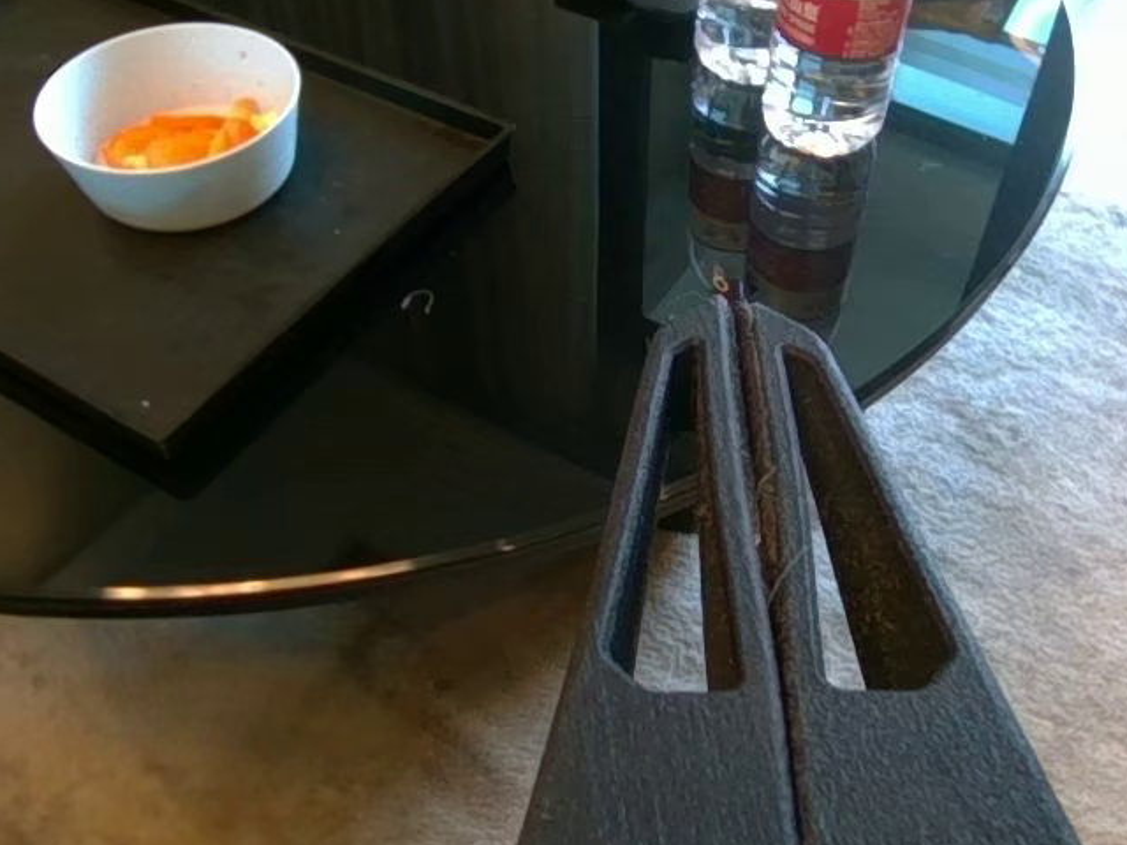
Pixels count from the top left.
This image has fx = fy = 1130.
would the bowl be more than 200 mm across Nope
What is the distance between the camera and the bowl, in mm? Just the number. 573
